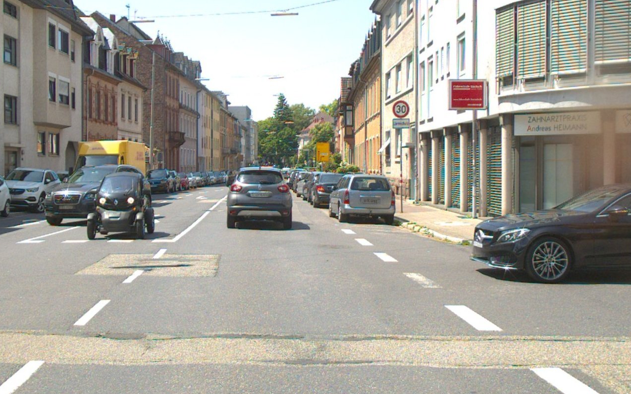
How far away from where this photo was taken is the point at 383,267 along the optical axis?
13109mm

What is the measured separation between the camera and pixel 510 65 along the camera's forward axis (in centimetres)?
2043

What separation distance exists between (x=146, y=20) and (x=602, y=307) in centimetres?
3260

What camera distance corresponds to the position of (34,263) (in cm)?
1303

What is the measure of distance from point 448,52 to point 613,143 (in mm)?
9411

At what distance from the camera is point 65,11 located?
4433 cm

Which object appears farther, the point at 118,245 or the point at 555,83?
the point at 555,83

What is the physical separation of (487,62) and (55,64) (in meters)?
28.1

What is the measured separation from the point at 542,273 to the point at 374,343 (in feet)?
17.2

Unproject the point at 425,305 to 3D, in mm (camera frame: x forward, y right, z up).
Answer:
(9437, 1277, -1203)

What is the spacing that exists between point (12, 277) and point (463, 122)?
1711 cm

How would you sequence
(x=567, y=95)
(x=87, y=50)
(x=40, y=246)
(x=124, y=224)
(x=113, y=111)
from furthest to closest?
(x=113, y=111), (x=87, y=50), (x=567, y=95), (x=124, y=224), (x=40, y=246)

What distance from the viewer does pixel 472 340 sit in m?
7.58

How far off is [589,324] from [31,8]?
38.0 m

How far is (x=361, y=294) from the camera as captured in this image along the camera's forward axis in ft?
33.1

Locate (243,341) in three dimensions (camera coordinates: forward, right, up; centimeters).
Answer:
(734, -66, -126)

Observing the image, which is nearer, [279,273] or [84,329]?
[84,329]

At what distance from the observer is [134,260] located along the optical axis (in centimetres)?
1354

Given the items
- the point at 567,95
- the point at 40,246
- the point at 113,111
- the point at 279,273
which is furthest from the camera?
the point at 113,111

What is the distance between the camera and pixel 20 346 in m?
6.84

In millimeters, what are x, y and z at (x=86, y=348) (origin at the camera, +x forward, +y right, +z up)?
(6941, -2000, -1268)

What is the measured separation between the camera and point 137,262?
1323cm

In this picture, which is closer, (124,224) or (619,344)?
(619,344)
